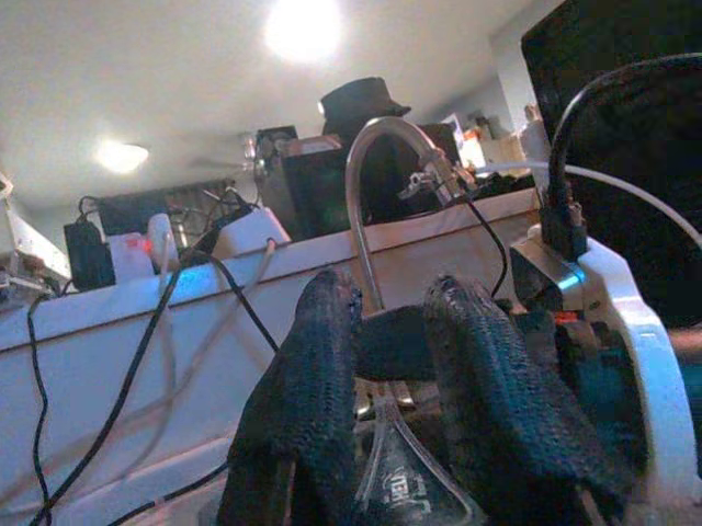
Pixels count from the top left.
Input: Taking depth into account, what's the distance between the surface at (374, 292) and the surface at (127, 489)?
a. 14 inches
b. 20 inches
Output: a. 14 inches
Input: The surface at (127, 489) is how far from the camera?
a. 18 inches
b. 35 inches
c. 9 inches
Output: a. 18 inches
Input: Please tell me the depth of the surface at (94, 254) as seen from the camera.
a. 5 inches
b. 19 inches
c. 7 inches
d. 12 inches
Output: b. 19 inches
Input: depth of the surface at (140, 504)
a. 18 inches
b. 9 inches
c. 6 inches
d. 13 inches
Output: a. 18 inches
